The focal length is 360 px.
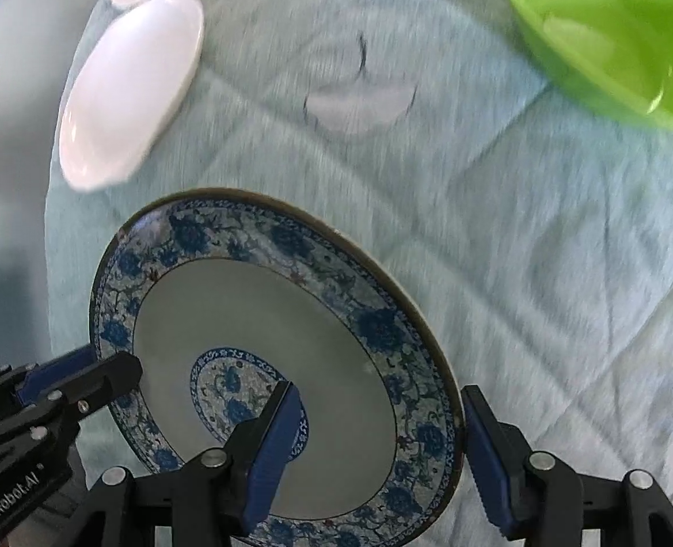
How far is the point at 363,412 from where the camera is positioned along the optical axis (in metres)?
0.110

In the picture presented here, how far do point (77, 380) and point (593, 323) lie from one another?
0.214m

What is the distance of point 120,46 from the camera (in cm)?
19.1

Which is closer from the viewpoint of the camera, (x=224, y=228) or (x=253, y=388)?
(x=224, y=228)

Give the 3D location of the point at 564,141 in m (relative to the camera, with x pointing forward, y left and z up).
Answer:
(0.113, -0.089, 0.055)

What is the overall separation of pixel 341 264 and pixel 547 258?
8.1cm

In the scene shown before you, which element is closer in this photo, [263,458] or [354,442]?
[263,458]

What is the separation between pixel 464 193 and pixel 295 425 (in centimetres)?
10.2

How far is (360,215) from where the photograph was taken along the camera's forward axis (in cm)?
13.9

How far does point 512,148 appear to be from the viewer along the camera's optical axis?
120mm

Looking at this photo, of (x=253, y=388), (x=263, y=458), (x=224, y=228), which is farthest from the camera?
(x=253, y=388)

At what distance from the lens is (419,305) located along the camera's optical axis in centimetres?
13.3

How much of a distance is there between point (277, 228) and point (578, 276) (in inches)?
4.36

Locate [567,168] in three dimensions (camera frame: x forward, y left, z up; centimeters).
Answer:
(11.3, -8.9, 4.3)

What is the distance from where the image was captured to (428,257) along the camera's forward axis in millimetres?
131

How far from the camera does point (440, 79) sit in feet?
0.418

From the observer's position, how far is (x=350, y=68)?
5.47 inches

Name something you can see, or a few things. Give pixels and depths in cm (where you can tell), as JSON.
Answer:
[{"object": "white dishes", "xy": [130, 88], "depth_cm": 18.4}, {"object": "tablecloth", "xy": [573, 255], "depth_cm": 11.3}, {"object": "green bowl", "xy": [626, 18]}]
